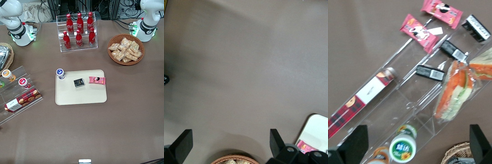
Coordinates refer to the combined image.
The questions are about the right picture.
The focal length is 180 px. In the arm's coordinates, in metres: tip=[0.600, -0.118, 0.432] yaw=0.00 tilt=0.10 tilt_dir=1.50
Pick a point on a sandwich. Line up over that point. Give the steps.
Sandwich: pixel (454, 89)
Spot straight below the gripper: (428, 78)
Offset right in the picture ≈ 0.057 m
Offset up in the picture ≈ -0.001 m
Picture right, in the arm's axes = (cos(yaw), sin(yaw)) = (cos(0.00), sin(0.00)) = (1.000, 0.000)
Picture up, in the arm's axes = (-sin(yaw), cos(yaw)) = (0.000, 1.000)
Move = offset right · picture right + offset up · picture up = 0.057 · (1.000, 0.000) + (-0.001) · (0.000, 1.000) = (0.057, -0.001) m
Goal = tip + move = (0.600, -0.118) + (0.057, -0.001) = (0.657, -0.119) m
Length of the move = √(0.057² + (-0.001)²) = 0.057 m
Already lined up (within 0.02 m)? 0.057 ≥ 0.02, so no
